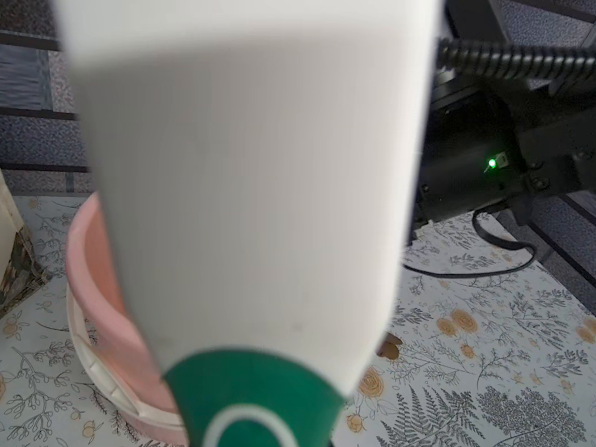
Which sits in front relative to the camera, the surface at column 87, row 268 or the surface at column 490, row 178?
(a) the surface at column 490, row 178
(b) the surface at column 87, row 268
a
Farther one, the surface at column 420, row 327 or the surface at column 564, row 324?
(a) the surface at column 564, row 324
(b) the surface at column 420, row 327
a
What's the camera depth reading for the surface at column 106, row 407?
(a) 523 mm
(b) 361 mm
b
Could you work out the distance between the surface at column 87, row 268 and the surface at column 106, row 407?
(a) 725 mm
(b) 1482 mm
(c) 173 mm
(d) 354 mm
c
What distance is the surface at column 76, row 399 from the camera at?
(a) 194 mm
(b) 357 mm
b
